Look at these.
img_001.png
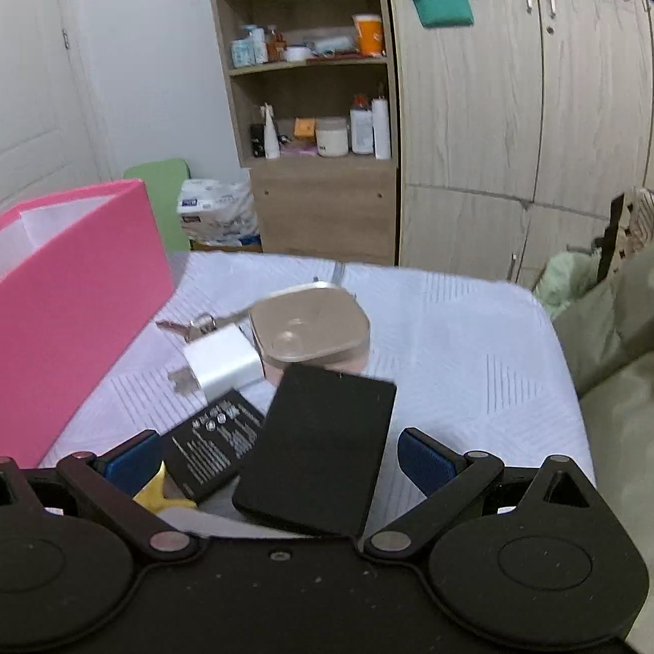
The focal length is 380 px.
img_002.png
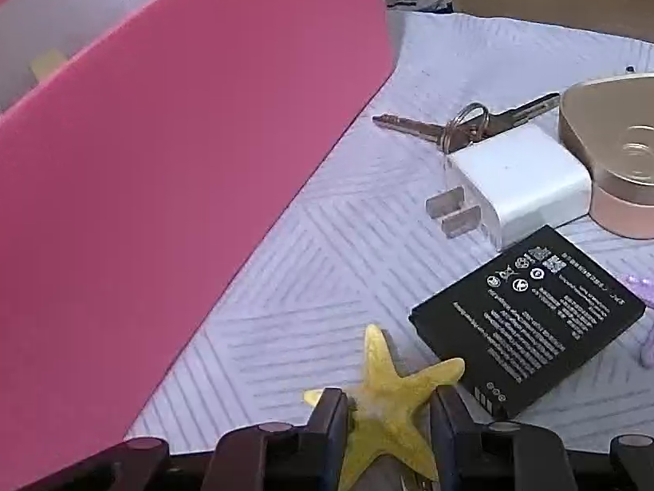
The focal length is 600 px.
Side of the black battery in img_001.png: left.
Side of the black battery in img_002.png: right.
